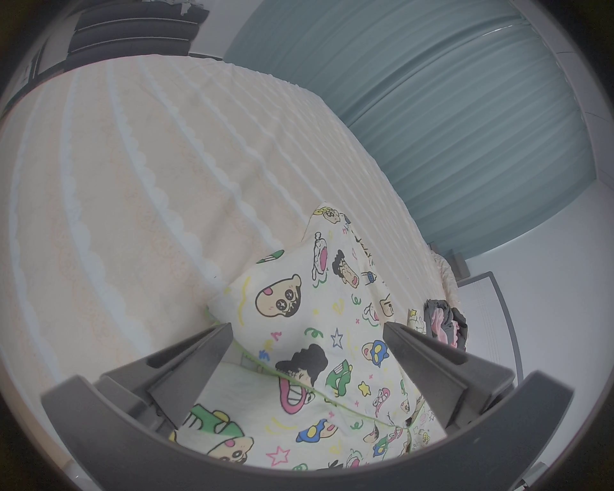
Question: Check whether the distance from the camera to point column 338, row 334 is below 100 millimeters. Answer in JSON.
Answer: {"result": false}

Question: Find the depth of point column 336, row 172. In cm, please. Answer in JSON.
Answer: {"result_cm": 42.4}

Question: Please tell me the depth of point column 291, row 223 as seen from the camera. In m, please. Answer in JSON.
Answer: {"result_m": 0.227}

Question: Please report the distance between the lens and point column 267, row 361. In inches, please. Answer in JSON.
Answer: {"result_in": 5.0}

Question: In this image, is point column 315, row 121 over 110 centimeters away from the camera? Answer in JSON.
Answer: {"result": false}

